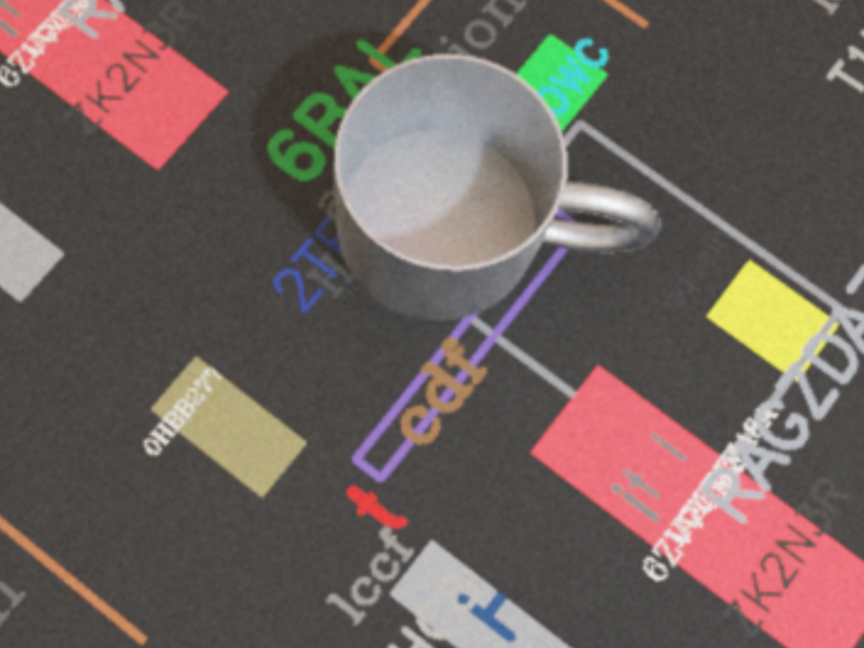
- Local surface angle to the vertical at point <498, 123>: 3°
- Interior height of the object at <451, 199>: 5.8 centimetres
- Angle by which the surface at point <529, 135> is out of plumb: 2°
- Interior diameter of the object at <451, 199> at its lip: 7.4 centimetres
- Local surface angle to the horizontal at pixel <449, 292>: 88°
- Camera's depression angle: 72°
